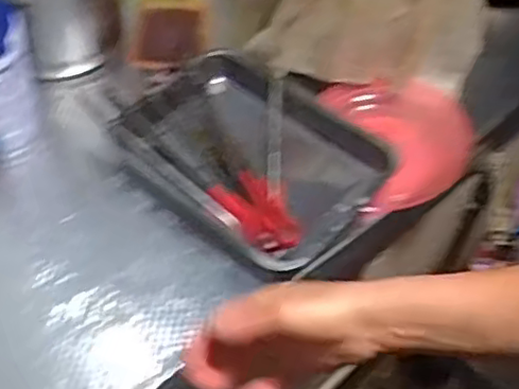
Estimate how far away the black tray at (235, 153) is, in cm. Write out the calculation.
Edges: (143, 92), (354, 233)
True size ≈ 34.6 cm
Size in pixels = sqrt((354 - 143)^2 + (233 - 92)^2) = 254 px
Focal length ≈ 680 px
Depth = focal length * true size / size in pixels = 680 * 34.6 / 254 = 92.6 cm
